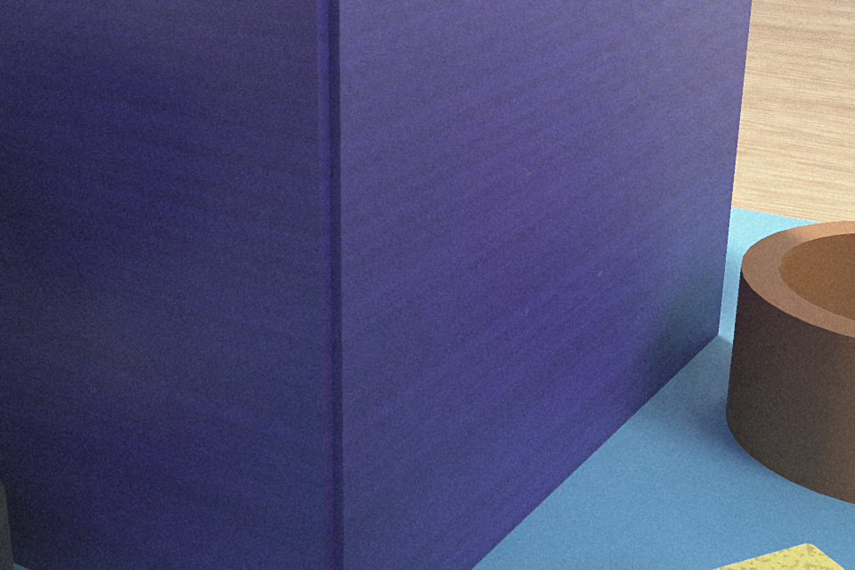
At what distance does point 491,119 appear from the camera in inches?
12.79

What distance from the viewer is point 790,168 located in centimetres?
293.3

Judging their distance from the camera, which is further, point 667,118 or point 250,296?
point 667,118

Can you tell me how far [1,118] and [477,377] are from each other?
122 millimetres

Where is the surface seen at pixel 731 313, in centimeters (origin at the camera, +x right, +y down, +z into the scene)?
(10.6, 1.0, 51.6)

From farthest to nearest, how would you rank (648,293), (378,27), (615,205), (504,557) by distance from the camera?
(648,293) → (615,205) → (504,557) → (378,27)

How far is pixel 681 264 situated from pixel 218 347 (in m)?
0.192

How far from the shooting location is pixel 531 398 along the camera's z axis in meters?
0.377

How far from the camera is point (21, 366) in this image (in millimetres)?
341

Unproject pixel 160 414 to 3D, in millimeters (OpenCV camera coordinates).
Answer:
(-58, 28, 321)

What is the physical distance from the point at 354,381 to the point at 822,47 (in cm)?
378.1

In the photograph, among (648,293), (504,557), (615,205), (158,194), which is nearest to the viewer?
(158,194)

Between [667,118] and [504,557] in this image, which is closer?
[504,557]

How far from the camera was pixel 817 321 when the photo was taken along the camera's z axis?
393 millimetres

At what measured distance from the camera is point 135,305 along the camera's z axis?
0.314m

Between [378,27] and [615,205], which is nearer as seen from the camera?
[378,27]

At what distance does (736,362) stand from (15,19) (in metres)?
0.228

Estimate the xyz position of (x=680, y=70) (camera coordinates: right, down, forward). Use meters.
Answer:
(0.071, -0.060, 0.417)

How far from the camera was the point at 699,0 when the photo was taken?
1.370ft

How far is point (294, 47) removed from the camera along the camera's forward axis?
0.269 metres

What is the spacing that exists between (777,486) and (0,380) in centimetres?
20.9

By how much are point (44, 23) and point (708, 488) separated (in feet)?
0.711

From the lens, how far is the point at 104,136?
30.2 cm
